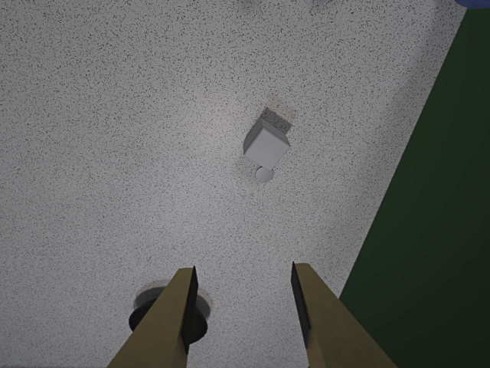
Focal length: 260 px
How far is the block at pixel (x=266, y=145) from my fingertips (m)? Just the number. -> 0.186
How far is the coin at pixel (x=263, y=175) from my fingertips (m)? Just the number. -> 0.232
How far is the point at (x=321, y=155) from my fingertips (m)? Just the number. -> 0.247
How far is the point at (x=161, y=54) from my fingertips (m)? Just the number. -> 0.241
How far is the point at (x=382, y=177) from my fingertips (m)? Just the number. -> 0.299
